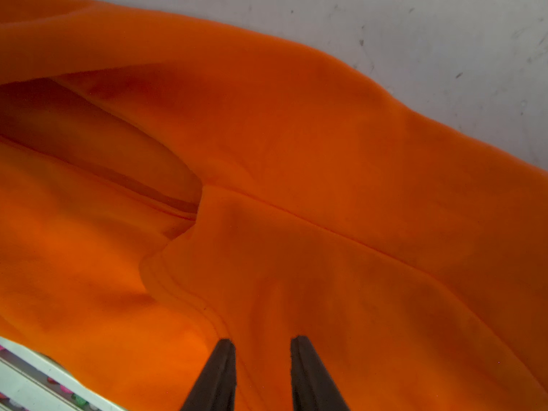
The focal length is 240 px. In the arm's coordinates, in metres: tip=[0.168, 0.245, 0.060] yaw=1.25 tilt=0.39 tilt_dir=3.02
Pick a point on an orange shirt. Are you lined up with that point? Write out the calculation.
Orange shirt: pixel (370, 232)
Going straight down, the gripper lands at: (268, 302)
Gap right in the picture ≈ 0.055 m
Gap up in the picture ≈ 0.038 m
Picture right, in the arm's axes = (cos(yaw), sin(yaw)) = (cos(1.25), sin(1.25)) = (0.315, 0.949)
Picture up, in the arm's axes = (-sin(yaw), cos(yaw)) = (-0.949, 0.315)
Move = gap right × picture right + gap up × picture up = 0.055 × (0.315, 0.949) + 0.038 × (-0.949, 0.315) = (-0.019, 0.064) m
Target = tip + move = (0.168, 0.245) + (-0.019, 0.064) = (0.149, 0.309) m
Length of the move = √((-0.019)² + 0.064²) = 0.067 m
Lined up (within 0.02 m)? 0.067 ≥ 0.02, so no
